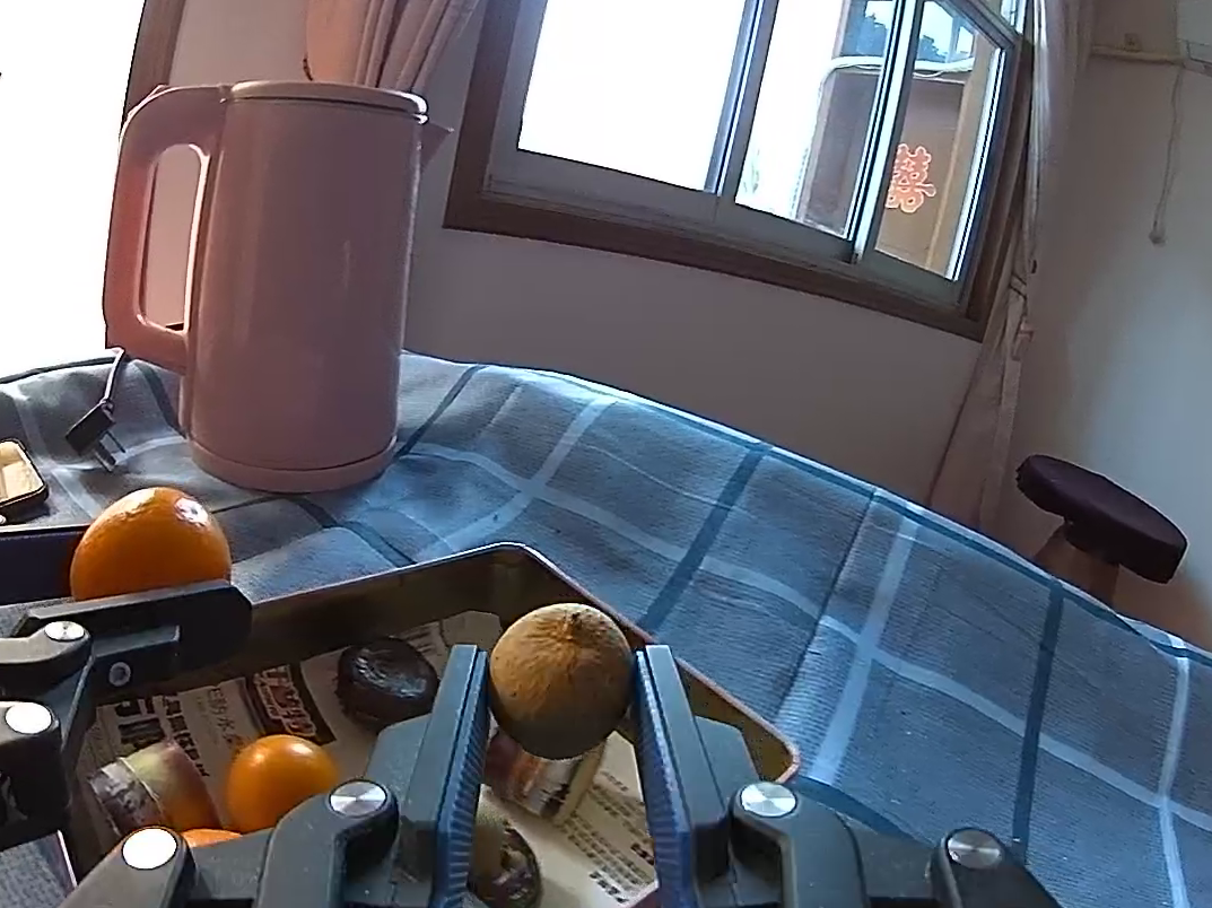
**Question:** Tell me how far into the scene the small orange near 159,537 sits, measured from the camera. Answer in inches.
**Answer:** around 5.2 inches

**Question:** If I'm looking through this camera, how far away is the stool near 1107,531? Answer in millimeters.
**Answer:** around 1427 millimeters

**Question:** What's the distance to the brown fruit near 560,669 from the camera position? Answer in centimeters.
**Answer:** around 10.6 centimeters

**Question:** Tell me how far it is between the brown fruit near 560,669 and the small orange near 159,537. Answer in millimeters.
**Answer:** around 91 millimeters

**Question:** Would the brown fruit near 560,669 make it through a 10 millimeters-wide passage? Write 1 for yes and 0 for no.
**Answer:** 0

